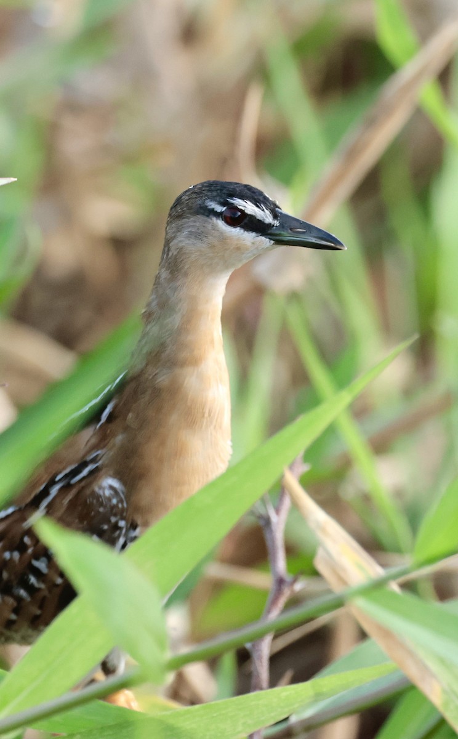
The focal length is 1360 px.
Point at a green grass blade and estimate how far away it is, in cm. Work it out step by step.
Position in the image: (349, 433)
Edge pixels: (287, 305), (405, 549)
Size in the image = √((405 - 287)² + (549 - 305)²) = 271 px
True size ≈ 6.5 cm
Distance = focal length · true size / size in the image = 1360 · 6.5 / 271 = 32.6 cm
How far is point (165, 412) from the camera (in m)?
0.27
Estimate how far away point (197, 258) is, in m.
0.27
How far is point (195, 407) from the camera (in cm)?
26.8
